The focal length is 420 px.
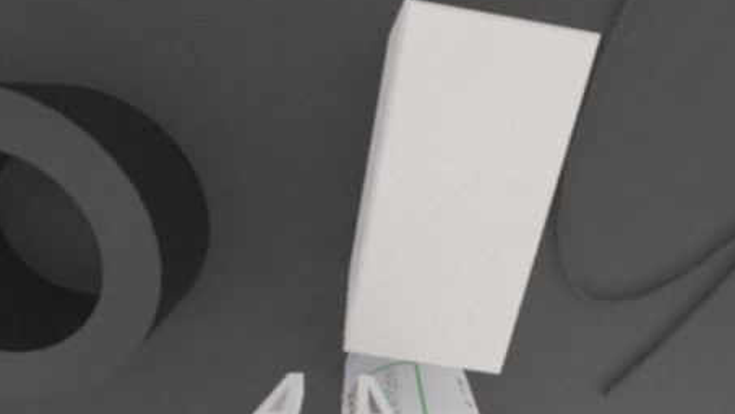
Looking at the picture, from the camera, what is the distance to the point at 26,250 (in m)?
0.193

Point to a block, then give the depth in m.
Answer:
(459, 181), 0.116 m

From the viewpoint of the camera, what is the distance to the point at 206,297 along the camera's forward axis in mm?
200

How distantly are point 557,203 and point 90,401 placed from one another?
25.2cm

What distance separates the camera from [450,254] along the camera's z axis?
4.77 inches

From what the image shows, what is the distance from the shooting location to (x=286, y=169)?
184mm

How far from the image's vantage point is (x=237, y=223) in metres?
0.190

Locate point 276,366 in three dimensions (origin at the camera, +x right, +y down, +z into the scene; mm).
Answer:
(-46, 80, 209)

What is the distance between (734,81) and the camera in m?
0.177

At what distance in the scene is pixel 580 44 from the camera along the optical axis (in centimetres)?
10.7

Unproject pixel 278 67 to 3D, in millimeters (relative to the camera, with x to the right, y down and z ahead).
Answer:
(-37, -57, 174)

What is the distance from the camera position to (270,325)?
0.668 feet

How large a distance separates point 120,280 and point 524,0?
0.184m
